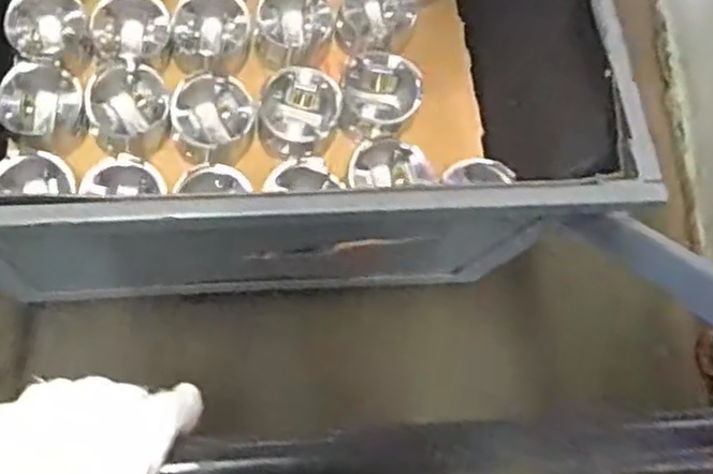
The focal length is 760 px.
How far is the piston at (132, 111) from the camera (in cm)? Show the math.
Edges: (120, 64), (120, 154)
Actual size ≈ 12.7 cm
Size in pixels = 154 - 64 = 90 px
Distance = focal length · actual size / size in pixels = 760 · 12.7 / 90 = 107.2 cm
